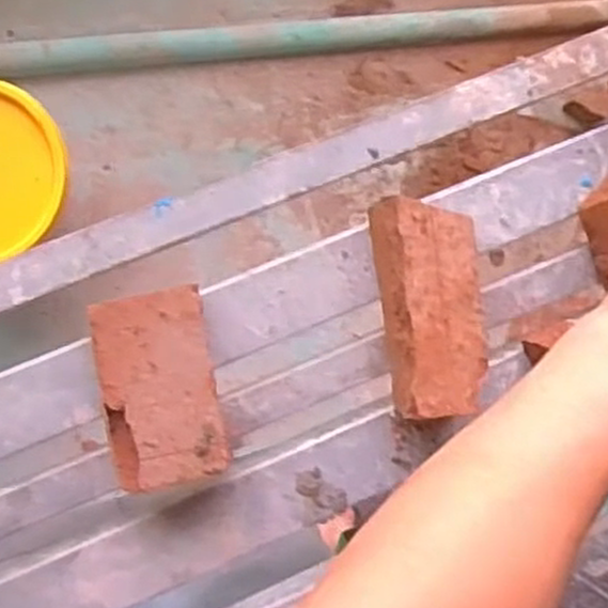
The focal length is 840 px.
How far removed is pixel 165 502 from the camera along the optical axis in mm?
511

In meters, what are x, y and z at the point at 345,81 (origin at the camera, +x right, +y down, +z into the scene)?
(0.063, -0.362, 1.364)

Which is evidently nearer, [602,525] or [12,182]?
[12,182]

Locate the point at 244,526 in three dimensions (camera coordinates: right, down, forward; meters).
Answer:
(-0.039, 0.134, 0.524)

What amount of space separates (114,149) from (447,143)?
538mm

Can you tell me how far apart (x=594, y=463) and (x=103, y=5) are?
1.109 metres

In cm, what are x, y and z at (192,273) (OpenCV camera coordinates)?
(-17.0, -4.8, 125.4)

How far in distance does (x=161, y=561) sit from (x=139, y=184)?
0.840 metres

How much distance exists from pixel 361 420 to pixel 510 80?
243 millimetres

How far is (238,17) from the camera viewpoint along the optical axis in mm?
1310

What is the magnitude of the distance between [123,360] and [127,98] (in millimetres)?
890

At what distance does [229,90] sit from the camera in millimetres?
1313

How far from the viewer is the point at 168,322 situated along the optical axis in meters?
0.465

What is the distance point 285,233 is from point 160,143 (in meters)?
0.240

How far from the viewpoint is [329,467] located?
1.763 ft

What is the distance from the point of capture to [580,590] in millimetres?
1188

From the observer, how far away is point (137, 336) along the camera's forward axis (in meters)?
0.458

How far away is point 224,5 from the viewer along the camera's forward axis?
129.9 cm

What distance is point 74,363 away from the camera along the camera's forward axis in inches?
19.31
